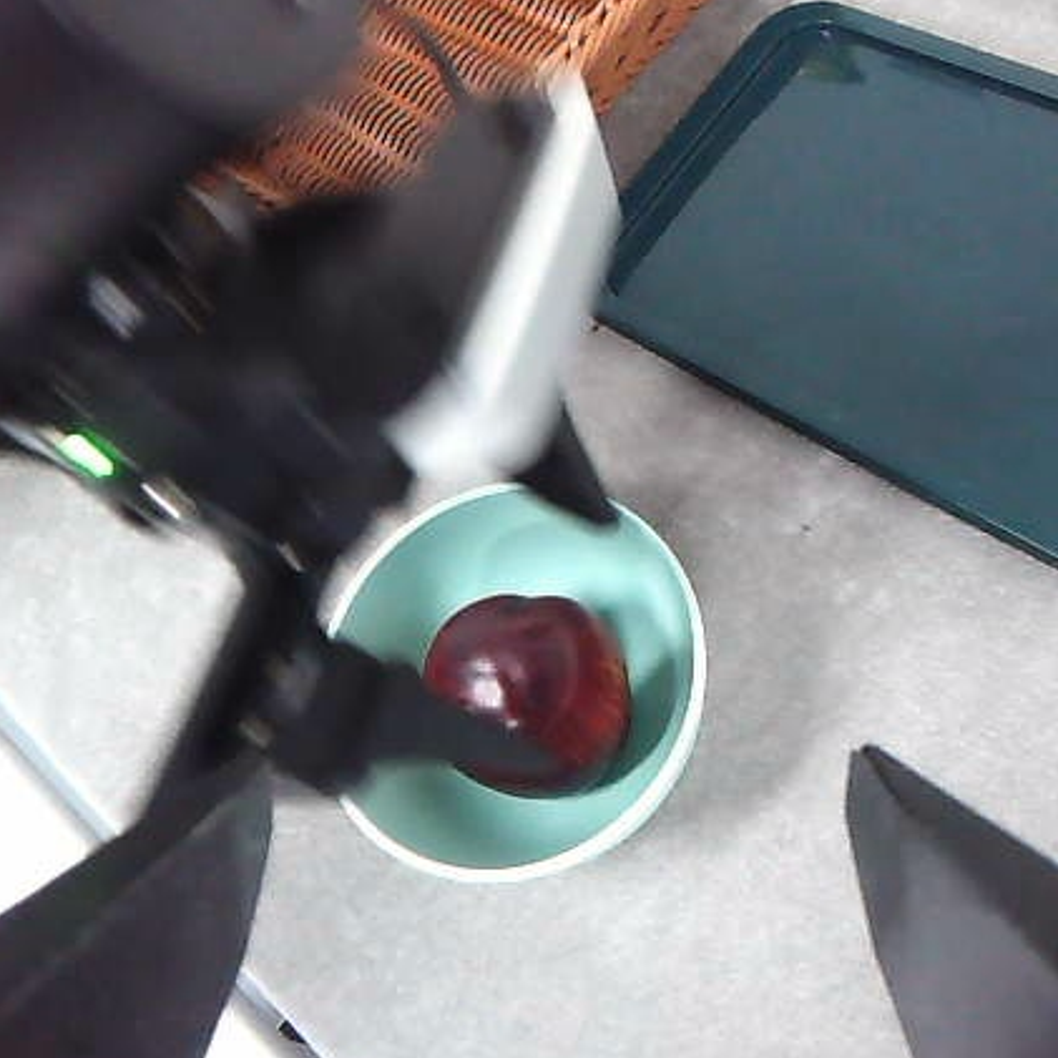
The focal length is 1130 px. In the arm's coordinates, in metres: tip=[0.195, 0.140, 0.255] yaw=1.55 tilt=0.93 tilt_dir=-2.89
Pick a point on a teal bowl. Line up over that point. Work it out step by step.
Teal bowl: pixel (669, 632)
Spot straight below the gripper: (835, 1013)
Error right in the picture ≈ -0.035 m
Error up in the picture ≈ 0.105 m
Picture right, in the arm's axes = (cos(yaw), sin(yaw)) = (cos(1.55), sin(1.55)) = (0.021, 1.000)
Picture up, in the arm's axes = (-sin(yaw), cos(yaw)) = (-1.000, 0.021)
Move = error right × picture right + error up × picture up = -0.035 × (0.021, 1.000) + 0.105 × (-1.000, 0.021) = (-0.106, -0.033) m
New position = tip + move = (0.195, 0.140) + (-0.106, -0.033) = (0.089, 0.107) m
Distance to move = √((-0.106)² + (-0.033)²) = 0.111 m
Already lined up (within 0.02 m)? 0.111 ≥ 0.02, so no
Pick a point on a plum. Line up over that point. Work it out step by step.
Plum: pixel (531, 692)
Spot straight below the gripper: (835, 1013)
Error right in the picture ≈ -0.068 m
Error up in the picture ≈ 0.077 m
Picture right, in the arm's axes = (cos(yaw), sin(yaw)) = (cos(1.55), sin(1.55)) = (0.021, 1.000)
Picture up, in the arm's axes = (-sin(yaw), cos(yaw)) = (-1.000, 0.021)
Move = error right × picture right + error up × picture up = -0.068 × (0.021, 1.000) + 0.077 × (-1.000, 0.021) = (-0.078, -0.066) m
New position = tip + move = (0.195, 0.140) + (-0.078, -0.066) = (0.117, 0.074) m
Distance to move = √((-0.078)² + (-0.066)²) = 0.102 m
Already lined up (within 0.02 m)? 0.102 ≥ 0.02, so no
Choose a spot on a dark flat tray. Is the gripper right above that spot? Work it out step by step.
Dark flat tray: pixel (991, 292)
Spot straight below the gripper: (835, 1013)
Error right in the picture ≈ 0.077 m
Error up in the picture ≈ 0.224 m
Picture right, in the arm's axes = (cos(yaw), sin(yaw)) = (cos(1.55), sin(1.55)) = (0.021, 1.000)
Picture up, in the arm's axes = (-sin(yaw), cos(yaw)) = (-1.000, 0.021)
Move = error right × picture right + error up × picture up = 0.077 × (0.021, 1.000) + 0.224 × (-1.000, 0.021) = (-0.222, 0.082) m
New position = tip + move = (0.195, 0.140) + (-0.222, 0.082) = (-0.027, 0.222) m
Distance to move = √((-0.222)² + 0.082²) = 0.237 m
Lined up (within 0.02 m)? 0.237 ≥ 0.02, so no
